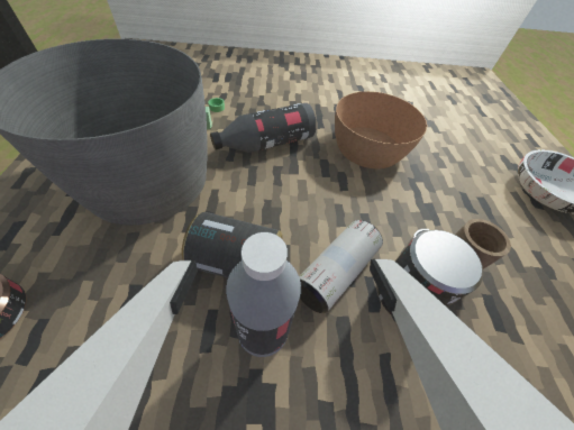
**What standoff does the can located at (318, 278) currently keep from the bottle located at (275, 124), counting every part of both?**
21.1 cm.

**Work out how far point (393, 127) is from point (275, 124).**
26.1 cm.

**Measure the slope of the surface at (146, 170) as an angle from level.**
84°.

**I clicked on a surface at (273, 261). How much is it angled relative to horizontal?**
1°.

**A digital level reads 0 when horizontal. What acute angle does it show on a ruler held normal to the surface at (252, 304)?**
25°.

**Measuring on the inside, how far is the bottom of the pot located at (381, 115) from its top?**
7.1 cm.

